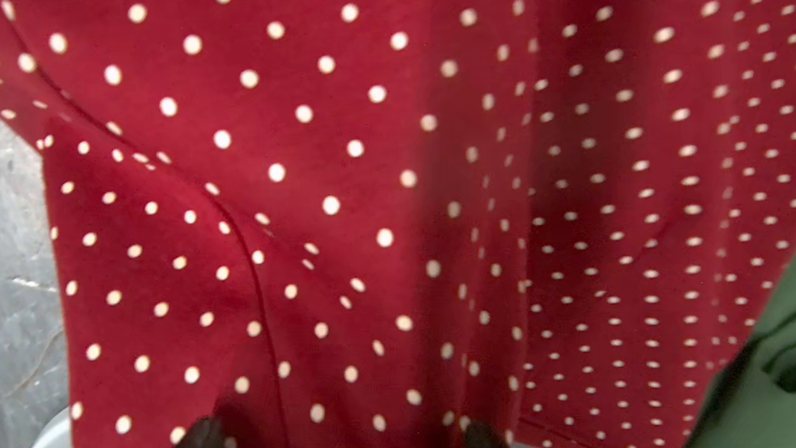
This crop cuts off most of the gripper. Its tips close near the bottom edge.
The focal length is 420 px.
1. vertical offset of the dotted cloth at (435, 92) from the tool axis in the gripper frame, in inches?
It's 2.6 in up in the gripper's frame.
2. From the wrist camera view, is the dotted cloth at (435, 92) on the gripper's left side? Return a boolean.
False
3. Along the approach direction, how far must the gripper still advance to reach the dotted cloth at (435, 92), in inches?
1.1 in along the approach axis.
